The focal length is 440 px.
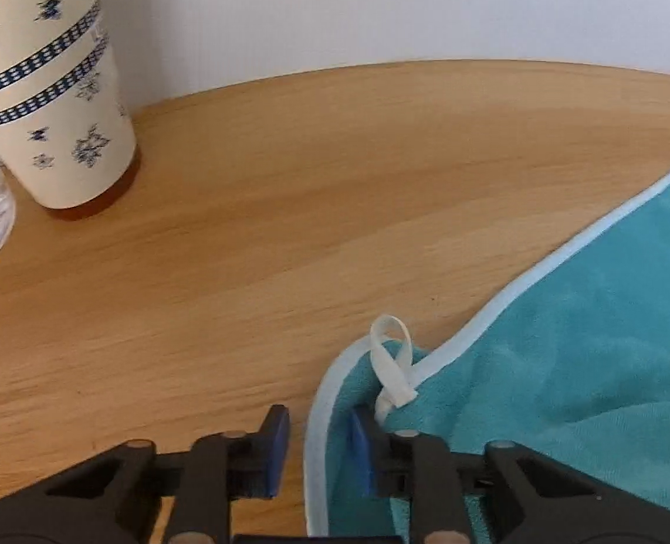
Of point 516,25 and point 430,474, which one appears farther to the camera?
point 516,25

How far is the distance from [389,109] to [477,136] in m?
0.055

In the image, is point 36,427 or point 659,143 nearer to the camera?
point 36,427

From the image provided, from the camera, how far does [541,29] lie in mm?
283

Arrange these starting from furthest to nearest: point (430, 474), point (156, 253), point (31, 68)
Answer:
point (156, 253) > point (31, 68) > point (430, 474)

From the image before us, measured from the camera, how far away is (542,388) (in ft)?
0.570

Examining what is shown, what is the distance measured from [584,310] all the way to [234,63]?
0.249 m

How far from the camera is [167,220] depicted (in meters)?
0.200

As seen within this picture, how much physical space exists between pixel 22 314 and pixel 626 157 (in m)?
0.395

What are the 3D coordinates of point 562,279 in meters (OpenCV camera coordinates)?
(0.115, 0.002, 0.199)

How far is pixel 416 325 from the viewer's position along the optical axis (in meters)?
0.185

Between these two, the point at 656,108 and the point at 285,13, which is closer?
the point at 285,13

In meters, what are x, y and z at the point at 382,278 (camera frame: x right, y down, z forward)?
(0.021, 0.003, 0.194)

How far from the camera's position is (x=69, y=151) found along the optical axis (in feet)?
0.538

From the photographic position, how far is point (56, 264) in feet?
0.609

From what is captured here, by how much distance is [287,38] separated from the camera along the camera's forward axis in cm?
24.8

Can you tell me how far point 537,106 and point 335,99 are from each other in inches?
5.65

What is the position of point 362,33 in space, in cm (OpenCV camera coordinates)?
(1.9, -16.0, 26.0)

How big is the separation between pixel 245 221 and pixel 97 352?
0.299 ft

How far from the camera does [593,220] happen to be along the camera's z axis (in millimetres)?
226

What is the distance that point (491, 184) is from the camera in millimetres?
227

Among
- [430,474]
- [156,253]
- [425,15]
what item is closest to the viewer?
[430,474]
